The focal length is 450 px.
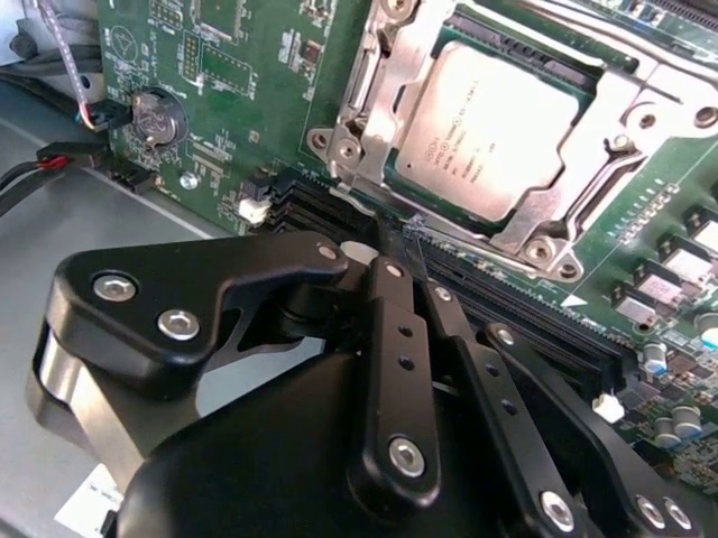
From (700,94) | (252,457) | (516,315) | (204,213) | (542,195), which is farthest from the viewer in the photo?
(204,213)

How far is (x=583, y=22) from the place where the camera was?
106mm

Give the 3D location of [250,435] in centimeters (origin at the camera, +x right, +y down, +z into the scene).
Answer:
(-1.5, 2.4, 6.4)

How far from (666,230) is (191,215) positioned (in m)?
0.182

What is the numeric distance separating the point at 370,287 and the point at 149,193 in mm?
143

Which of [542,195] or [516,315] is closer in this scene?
[542,195]

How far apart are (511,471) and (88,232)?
180 mm

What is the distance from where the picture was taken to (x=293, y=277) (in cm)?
10.1

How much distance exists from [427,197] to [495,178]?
0.025 m

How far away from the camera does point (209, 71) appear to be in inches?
6.17

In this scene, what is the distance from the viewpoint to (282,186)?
160mm

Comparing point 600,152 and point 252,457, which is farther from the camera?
point 600,152

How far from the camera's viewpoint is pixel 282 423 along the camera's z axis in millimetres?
68

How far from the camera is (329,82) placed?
14.1 centimetres

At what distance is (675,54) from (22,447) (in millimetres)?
196

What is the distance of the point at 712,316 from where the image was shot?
13.3 cm

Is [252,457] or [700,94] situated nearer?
[252,457]

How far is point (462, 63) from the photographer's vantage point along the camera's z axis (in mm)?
116

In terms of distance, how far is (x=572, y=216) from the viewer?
13.0 cm

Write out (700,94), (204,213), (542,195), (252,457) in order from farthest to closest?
1. (204,213)
2. (542,195)
3. (700,94)
4. (252,457)

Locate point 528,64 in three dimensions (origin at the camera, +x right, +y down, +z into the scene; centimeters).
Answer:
(4.4, -5.2, 11.2)

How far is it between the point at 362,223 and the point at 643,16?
100 millimetres

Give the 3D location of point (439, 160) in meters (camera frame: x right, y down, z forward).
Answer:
(0.024, -0.032, 0.133)
